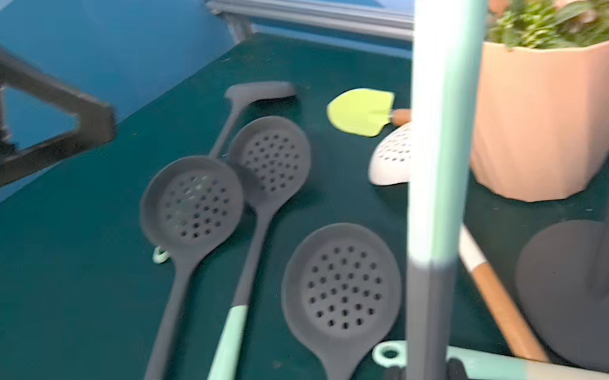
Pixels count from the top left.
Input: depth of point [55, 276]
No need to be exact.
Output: ~53 cm.
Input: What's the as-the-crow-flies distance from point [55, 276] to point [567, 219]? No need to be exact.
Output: ~55 cm.
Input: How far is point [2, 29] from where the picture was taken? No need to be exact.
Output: ~65 cm.
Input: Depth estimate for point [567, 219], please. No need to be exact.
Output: ~36 cm.
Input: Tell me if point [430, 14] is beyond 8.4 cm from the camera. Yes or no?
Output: No.
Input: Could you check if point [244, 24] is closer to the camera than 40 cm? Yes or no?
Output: No.
